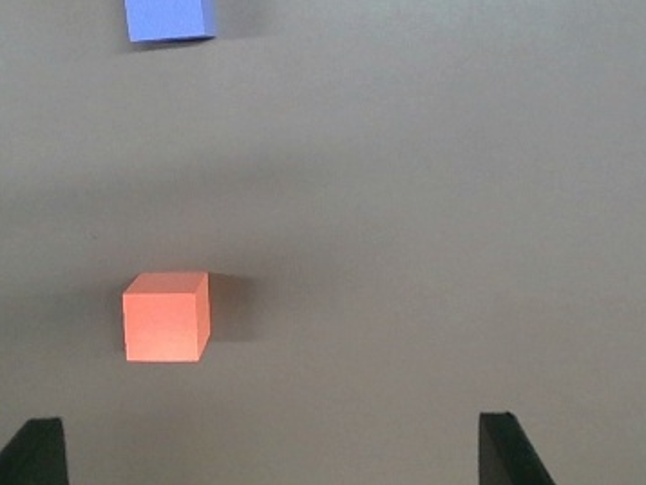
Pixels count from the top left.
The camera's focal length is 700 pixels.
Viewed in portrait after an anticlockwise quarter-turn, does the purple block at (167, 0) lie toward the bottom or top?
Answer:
Bottom
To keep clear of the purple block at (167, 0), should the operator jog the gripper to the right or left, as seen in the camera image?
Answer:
Right
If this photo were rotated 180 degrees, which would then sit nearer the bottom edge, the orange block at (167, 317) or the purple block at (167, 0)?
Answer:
The purple block
